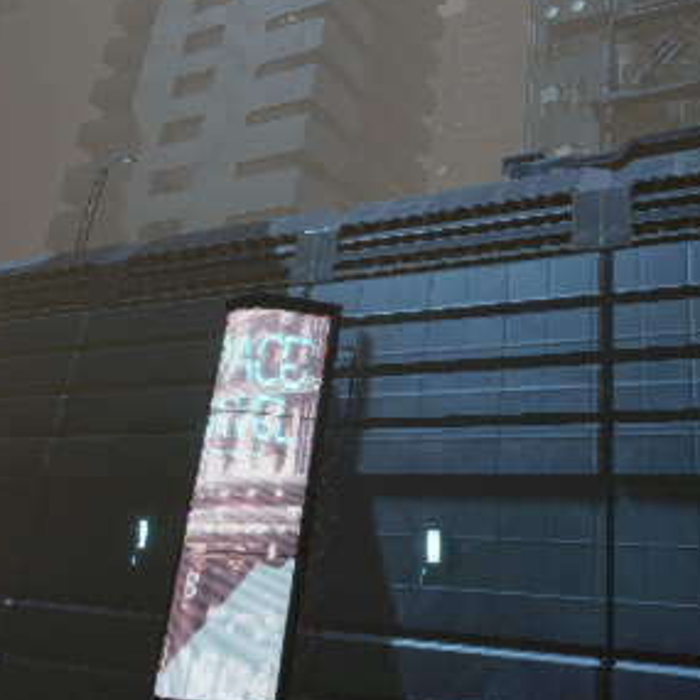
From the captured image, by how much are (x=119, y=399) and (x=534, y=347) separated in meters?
9.18

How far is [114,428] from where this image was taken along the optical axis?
17.4m

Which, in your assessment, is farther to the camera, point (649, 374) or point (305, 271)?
point (305, 271)

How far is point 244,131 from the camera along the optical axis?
1592 inches

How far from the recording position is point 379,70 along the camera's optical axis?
151 ft

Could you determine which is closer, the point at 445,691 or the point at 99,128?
the point at 445,691

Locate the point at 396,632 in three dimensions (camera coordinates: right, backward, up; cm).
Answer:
(85, -1294, -434)

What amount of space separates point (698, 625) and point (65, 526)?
12.5 metres

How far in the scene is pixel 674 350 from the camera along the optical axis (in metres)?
11.2

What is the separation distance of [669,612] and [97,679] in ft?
33.4

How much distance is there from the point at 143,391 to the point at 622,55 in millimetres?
21573

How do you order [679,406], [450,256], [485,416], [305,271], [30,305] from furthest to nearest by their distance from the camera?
[30,305]
[305,271]
[450,256]
[485,416]
[679,406]

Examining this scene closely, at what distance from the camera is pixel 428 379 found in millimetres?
13413

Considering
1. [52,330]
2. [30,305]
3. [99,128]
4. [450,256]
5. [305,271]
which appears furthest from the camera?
[99,128]

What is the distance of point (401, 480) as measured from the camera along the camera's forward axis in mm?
13296

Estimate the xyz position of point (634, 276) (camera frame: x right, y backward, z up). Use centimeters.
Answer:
(452, -1178, 117)

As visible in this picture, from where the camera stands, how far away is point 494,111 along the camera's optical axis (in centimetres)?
6871

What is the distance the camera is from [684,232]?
38.9 feet

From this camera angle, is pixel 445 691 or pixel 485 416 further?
pixel 485 416

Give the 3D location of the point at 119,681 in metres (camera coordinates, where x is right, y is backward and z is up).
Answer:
(-3.79, -15.24, -5.60)

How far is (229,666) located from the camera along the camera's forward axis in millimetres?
14026

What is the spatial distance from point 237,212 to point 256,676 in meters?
28.1

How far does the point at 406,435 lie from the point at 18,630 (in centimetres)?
887
